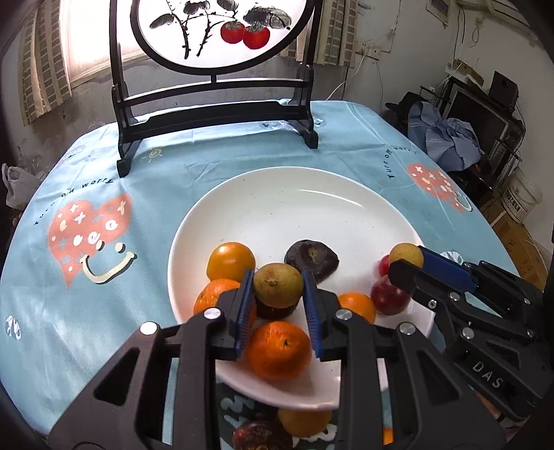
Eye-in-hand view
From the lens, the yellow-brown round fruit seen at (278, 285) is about 103 mm away.
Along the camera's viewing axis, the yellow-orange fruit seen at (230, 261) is 160 mm out.
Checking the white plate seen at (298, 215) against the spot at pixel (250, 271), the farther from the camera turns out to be the white plate seen at (298, 215).
